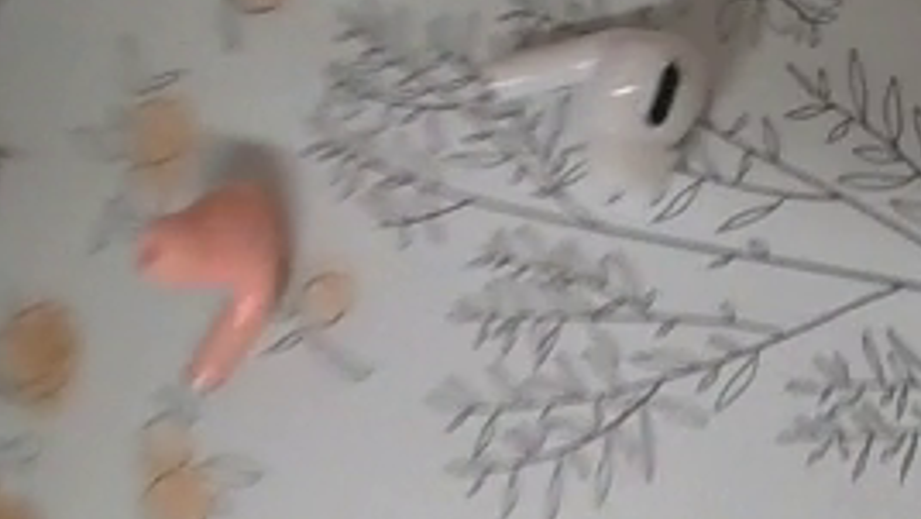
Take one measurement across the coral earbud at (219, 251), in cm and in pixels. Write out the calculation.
Physical span ≈ 2.4 cm
Edges: (197, 202), (259, 339)
Apparent span = √((259 − 197)² + (339 − 202)²) = 150 px
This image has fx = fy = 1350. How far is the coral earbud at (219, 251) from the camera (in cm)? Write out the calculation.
Distance = focal length × physical span / apparent span = 1350 × 2.4 / 150 = 21.6 cm
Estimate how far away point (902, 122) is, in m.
0.173
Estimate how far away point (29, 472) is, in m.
0.231
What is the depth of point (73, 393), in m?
0.228
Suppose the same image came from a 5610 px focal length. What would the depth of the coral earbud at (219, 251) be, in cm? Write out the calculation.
Distance = focal length × physical span / apparent span = 5610 × 2.4 / 150 = 89.8 cm
